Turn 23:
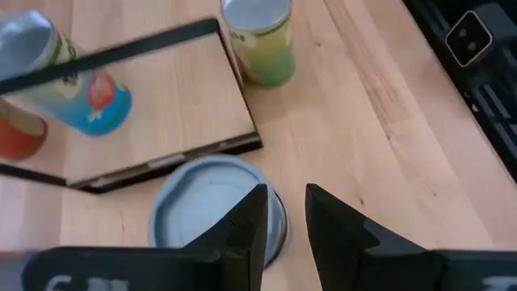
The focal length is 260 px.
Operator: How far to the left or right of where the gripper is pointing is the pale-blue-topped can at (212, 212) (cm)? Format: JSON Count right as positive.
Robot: {"right_cm": -3.5}
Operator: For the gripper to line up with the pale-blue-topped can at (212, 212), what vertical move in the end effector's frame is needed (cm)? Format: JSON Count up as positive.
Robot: {"up_cm": -2.1}
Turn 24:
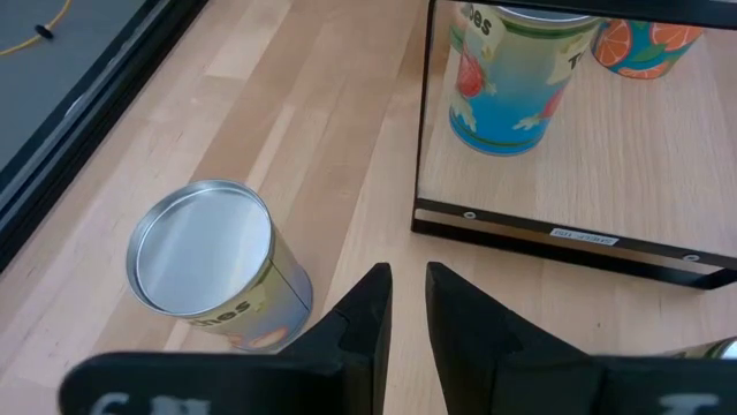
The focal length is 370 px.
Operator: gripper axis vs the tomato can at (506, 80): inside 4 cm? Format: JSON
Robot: {"result": false}
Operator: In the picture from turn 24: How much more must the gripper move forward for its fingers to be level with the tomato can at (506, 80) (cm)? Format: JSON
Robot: {"result_cm": 11.5}
